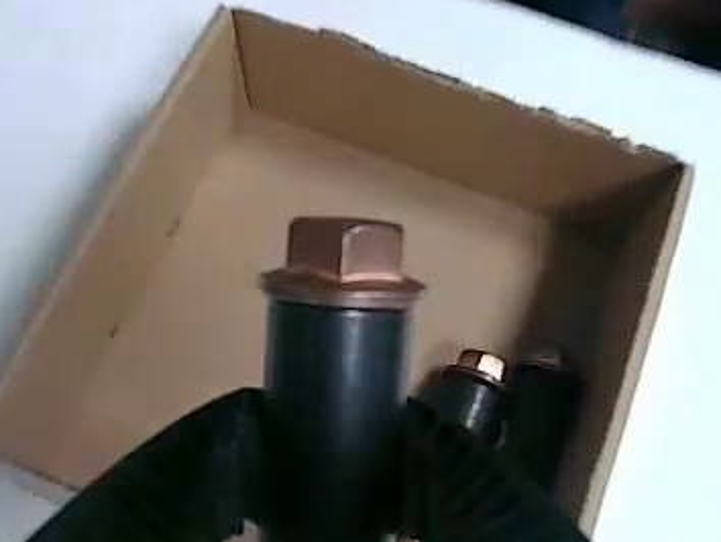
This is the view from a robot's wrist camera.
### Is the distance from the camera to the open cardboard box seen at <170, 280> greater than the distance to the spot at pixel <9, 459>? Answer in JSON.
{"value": true}

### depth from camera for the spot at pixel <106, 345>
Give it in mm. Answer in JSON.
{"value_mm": 296}

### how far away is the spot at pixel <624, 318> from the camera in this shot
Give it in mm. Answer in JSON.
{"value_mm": 272}

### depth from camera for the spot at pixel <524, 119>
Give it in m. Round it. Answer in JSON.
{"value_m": 0.30}

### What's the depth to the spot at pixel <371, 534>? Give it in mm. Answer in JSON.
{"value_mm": 134}

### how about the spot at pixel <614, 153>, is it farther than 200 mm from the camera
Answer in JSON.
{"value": true}

